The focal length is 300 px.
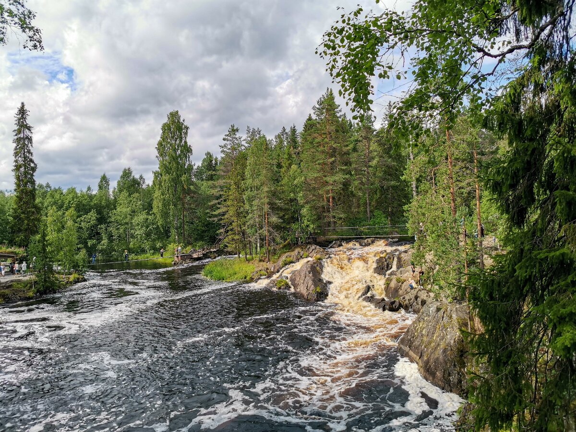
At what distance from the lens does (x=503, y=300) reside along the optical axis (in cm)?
360

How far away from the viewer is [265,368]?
417 inches

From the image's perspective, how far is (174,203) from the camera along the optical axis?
1873 inches

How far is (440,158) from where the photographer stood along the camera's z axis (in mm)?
11227

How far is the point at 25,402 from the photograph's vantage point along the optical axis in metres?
8.89

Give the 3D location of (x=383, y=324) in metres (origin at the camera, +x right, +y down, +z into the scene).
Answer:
(4.50, 5.08, 14.30)

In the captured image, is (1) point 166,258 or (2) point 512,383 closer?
(2) point 512,383

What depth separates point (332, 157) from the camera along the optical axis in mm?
35406

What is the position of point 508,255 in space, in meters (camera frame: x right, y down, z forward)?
(2.64, 0.47, 3.64)

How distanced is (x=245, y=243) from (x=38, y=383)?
22.9 m

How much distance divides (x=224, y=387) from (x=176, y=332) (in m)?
5.92

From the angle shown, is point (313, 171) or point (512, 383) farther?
point (313, 171)

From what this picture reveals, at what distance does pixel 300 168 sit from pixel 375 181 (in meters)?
9.88

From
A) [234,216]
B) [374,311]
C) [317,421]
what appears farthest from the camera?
[234,216]

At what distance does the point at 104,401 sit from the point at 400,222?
37.5m

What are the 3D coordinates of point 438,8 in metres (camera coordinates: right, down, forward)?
(1.86, -2.57, 3.77)

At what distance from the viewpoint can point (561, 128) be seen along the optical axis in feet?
11.0

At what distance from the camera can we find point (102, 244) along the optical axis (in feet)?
183

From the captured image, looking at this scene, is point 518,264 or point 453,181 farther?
point 453,181

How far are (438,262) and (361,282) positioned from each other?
10014 millimetres

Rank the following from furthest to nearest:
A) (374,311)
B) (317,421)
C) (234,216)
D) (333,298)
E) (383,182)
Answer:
(383,182)
(234,216)
(333,298)
(374,311)
(317,421)

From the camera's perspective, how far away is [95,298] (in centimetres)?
2136

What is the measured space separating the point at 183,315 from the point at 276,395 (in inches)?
385
